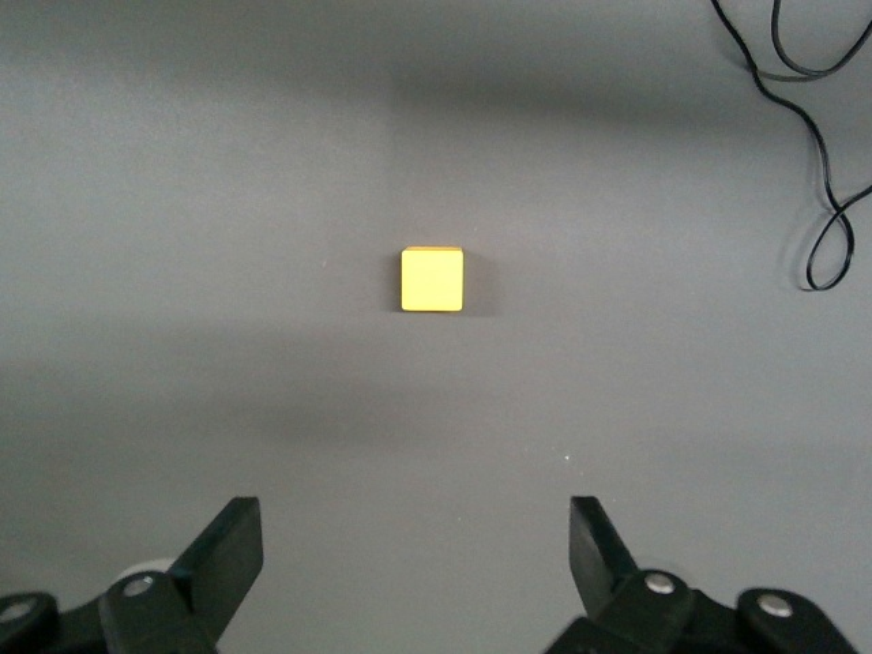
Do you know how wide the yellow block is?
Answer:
5.1cm.
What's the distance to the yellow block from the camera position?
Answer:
43.4cm.
